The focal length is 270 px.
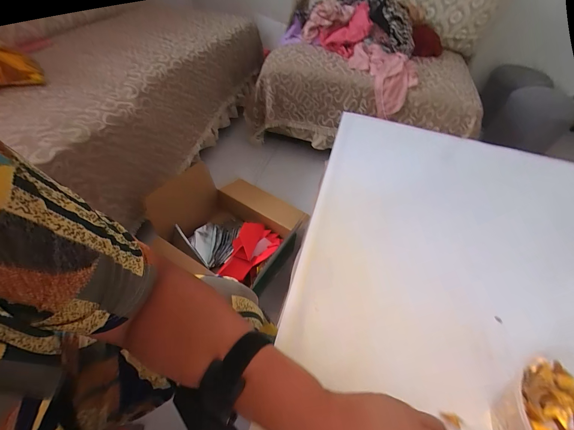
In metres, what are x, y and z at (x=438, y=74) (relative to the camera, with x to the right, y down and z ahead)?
(0.590, -0.548, 1.040)

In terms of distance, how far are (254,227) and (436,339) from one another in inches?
25.29

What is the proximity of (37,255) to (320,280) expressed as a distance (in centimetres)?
33.4

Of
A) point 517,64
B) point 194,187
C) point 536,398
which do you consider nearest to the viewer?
point 536,398

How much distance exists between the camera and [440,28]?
1.150 m

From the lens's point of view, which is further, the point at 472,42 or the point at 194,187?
the point at 472,42

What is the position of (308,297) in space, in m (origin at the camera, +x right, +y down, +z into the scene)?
(0.030, 0.121, 0.389)

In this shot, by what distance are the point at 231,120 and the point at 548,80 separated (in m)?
1.631

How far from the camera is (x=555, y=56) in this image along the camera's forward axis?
1244 mm

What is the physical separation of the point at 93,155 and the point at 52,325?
618 mm

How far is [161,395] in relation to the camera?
34.1cm

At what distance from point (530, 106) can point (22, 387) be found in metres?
1.950

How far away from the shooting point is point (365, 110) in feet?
3.495

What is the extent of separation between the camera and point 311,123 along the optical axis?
1.221m

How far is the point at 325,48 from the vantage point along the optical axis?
1119mm

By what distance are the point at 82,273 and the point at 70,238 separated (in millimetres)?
30

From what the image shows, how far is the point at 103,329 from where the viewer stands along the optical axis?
24.9 centimetres

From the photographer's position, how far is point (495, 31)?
117.9cm

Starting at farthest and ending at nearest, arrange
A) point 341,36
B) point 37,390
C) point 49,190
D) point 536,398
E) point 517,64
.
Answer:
point 517,64 → point 341,36 → point 536,398 → point 37,390 → point 49,190

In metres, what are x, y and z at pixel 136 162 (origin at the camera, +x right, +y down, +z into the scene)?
(-0.443, -0.153, 0.789)

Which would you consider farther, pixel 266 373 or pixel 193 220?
pixel 193 220

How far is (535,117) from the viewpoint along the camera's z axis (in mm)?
1377

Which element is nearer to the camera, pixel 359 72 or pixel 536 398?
pixel 536 398
